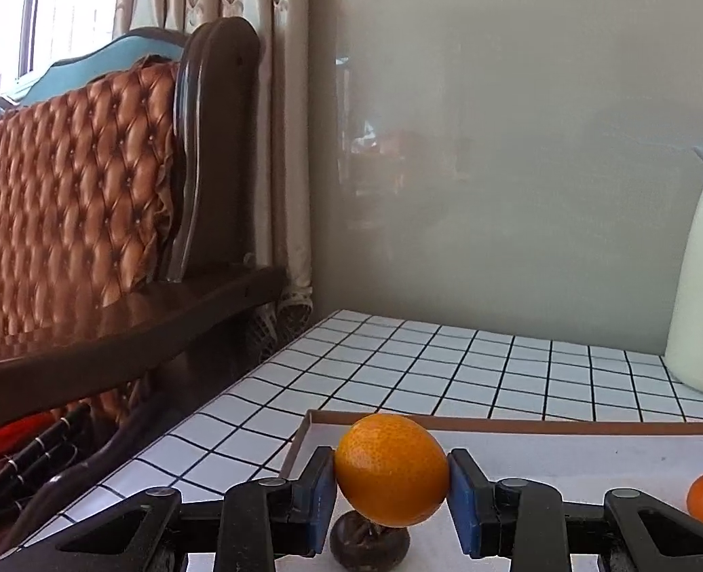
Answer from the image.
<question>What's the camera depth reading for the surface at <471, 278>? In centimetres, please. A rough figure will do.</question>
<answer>65cm.</answer>
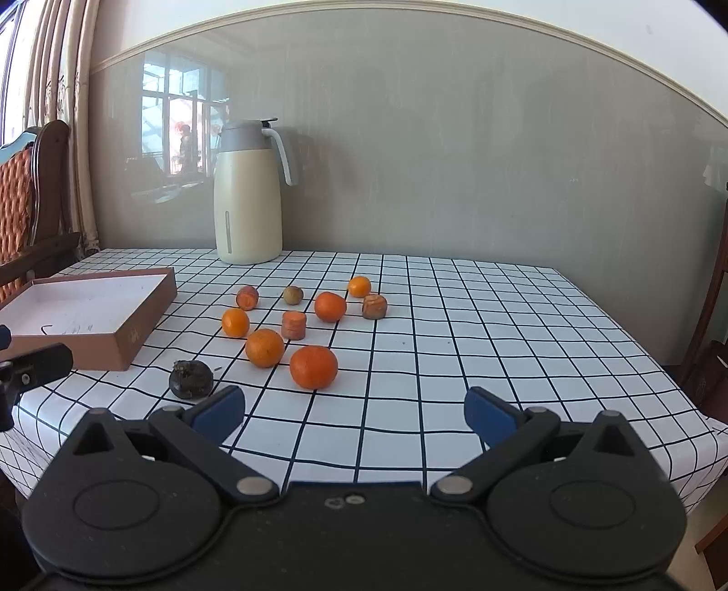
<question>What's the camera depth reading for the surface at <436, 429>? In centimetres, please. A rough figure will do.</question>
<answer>26cm.</answer>
